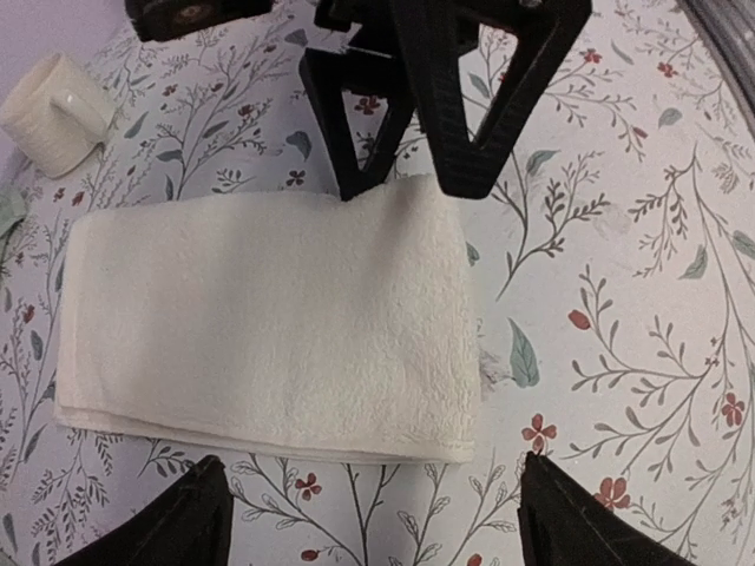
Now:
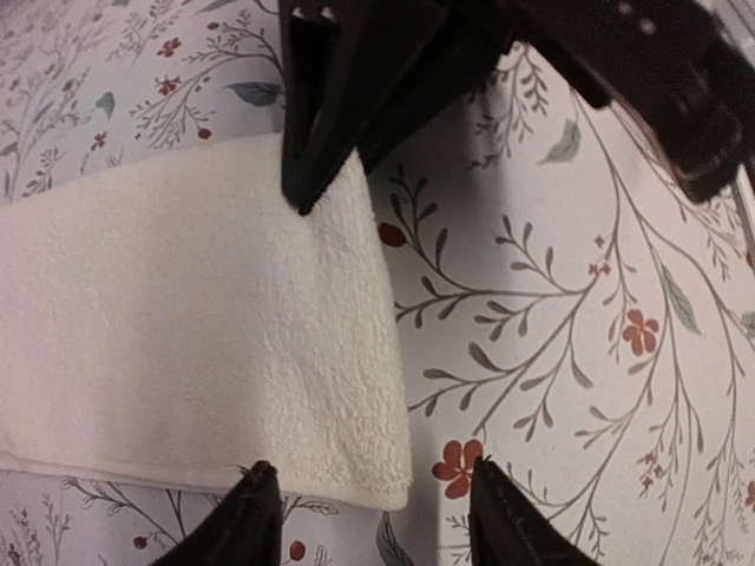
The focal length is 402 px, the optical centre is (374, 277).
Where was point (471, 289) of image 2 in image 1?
[631, 368]
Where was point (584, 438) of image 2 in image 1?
[690, 482]
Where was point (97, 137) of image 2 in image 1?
[293, 173]
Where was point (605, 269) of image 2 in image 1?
[715, 362]
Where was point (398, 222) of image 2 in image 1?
[585, 310]
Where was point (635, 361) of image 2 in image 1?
[727, 430]
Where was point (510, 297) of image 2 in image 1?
[655, 376]
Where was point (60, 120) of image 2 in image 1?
[241, 144]
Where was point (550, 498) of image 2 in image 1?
[664, 525]
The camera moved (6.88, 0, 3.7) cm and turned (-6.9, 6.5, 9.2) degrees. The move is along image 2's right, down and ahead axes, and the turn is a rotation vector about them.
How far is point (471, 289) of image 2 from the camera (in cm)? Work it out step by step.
Same point in image 1: (631, 368)
Lens distortion: too large to triangulate
Estimated depth: about 13.1 cm
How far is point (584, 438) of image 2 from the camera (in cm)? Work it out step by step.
Same point in image 1: (690, 482)
Lens distortion: too large to triangulate
Estimated depth: about 11.3 cm
